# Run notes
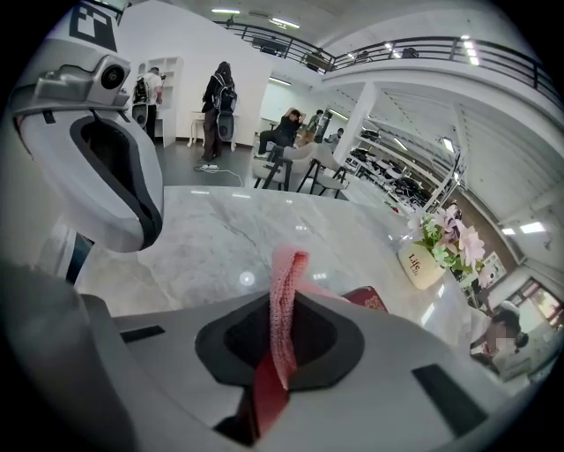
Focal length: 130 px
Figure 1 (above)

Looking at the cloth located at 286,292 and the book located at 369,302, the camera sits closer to the cloth.
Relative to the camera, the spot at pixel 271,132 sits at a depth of 246.5 cm.
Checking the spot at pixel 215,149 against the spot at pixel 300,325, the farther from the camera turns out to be the spot at pixel 215,149.
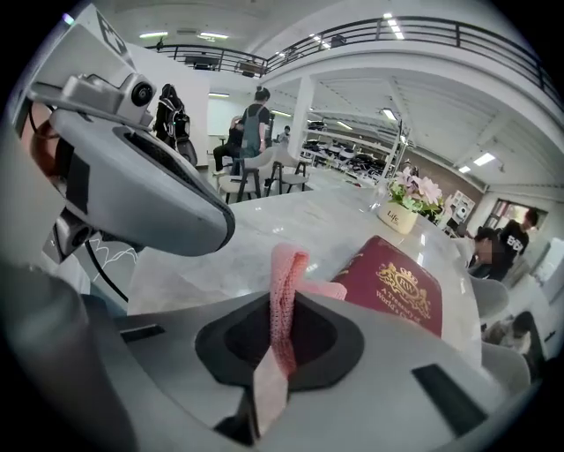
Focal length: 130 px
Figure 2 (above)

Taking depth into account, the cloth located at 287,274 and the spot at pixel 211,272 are 12.3 cm apart.
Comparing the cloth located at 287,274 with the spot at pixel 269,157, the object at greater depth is the spot at pixel 269,157.
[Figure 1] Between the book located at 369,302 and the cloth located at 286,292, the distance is 11.0 cm.
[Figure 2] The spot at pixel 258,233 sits 23.9 cm from the camera.
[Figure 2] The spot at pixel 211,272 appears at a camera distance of 15.8 cm.
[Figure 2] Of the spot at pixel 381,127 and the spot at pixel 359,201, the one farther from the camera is the spot at pixel 381,127.
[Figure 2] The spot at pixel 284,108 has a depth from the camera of 397.8 cm.
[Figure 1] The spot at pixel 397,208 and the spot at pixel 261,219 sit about 278.7 cm from each other.
